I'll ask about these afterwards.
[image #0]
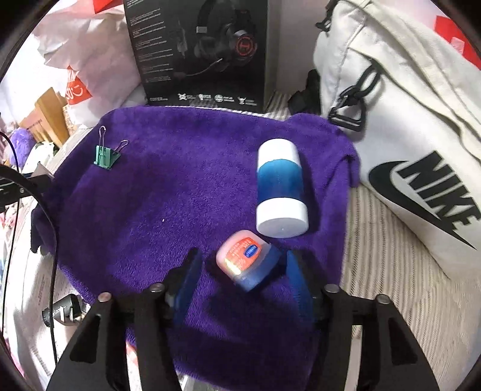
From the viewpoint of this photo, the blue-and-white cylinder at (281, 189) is 12.3 cm away.
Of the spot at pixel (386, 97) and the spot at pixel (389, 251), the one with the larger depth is the spot at pixel (389, 251).
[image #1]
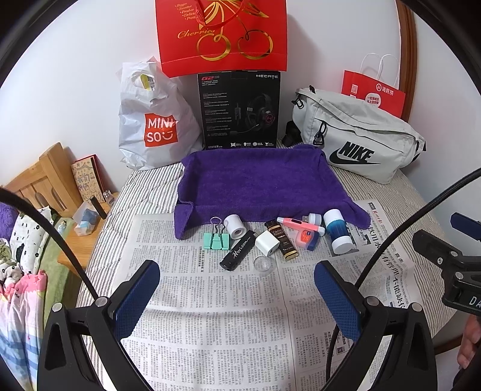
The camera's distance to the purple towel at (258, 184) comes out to 40.5 cm.
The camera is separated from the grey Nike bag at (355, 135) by 37.5 cm.
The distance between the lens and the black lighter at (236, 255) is 27.6 cm.
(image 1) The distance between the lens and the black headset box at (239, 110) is 44.0 cm.
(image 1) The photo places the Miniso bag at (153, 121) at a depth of 37.7 cm.
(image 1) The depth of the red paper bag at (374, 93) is 36.8 cm.
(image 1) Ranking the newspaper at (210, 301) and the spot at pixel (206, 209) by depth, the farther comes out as the spot at pixel (206, 209).
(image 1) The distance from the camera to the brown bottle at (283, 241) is 29.1 cm.
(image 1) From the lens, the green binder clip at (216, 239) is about 29.8 cm away.
